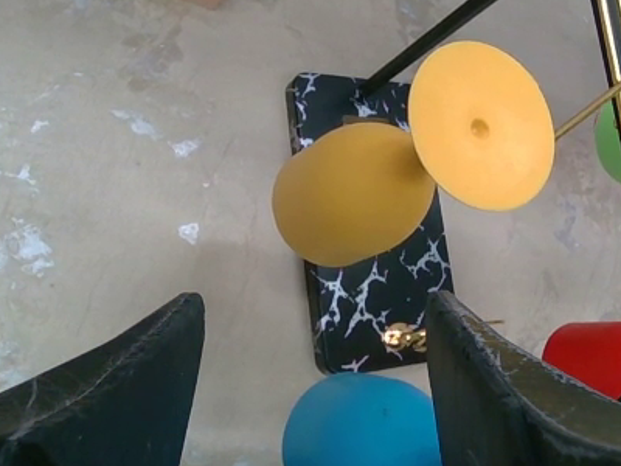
Estimate the camera's range to pixel (562,14). (in inches) Tell me briefly.
The estimated depth of pixel (562,14) from the camera is 29.3 in.
Estimate the camera's range to pixel (326,459). (in inches) Tell me briefly.
The estimated depth of pixel (326,459) from the camera is 11.7 in.
Estimate the camera's range to pixel (312,59). (in inches) Tell me briefly.
The estimated depth of pixel (312,59) from the camera is 22.2 in.
Estimate the camera's range to pixel (34,171). (in inches) Tell me briefly.
The estimated depth of pixel (34,171) from the camera is 17.4 in.
Estimate the camera's range to pixel (33,137). (in inches) Tell me briefly.
The estimated depth of pixel (33,137) from the camera is 17.6 in.
Estimate the camera's range to pixel (272,278). (in inches) Tell me briefly.
The estimated depth of pixel (272,278) from the camera is 19.8 in.
